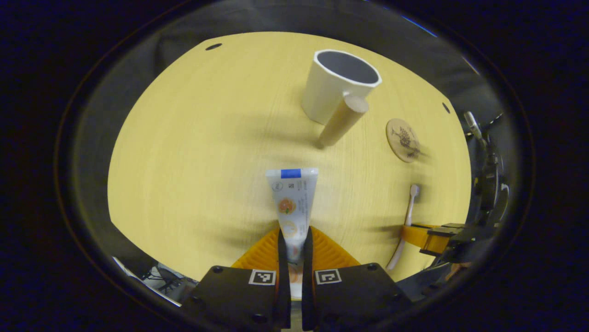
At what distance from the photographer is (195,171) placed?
6.98 inches

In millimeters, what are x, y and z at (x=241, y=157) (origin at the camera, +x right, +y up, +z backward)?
(-72, 16, -188)

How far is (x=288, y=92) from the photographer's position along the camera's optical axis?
219 mm

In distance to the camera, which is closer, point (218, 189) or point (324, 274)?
point (324, 274)

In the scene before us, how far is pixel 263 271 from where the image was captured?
0.217ft

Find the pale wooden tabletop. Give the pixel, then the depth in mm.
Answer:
(198, 152), 184 mm

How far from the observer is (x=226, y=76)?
22.5cm

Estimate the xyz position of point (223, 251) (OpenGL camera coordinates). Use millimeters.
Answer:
(-100, -135, -157)

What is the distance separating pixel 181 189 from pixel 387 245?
1.145 ft

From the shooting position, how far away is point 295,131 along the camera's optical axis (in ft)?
0.67

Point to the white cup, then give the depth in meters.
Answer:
[332,85], 0.124 meters

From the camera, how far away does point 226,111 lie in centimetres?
20.2

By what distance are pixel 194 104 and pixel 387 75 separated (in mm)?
482

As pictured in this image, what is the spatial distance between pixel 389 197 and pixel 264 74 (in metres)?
0.34

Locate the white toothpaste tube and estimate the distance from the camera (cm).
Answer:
(291, 203), 11.6 cm

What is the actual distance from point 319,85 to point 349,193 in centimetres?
16.2

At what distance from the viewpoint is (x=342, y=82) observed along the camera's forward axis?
117mm

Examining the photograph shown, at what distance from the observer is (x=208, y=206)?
0.554 ft

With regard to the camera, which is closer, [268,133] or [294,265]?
[294,265]

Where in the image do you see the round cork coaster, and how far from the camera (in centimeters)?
[404,139], 22.1 centimeters

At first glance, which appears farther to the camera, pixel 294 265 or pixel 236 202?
pixel 236 202
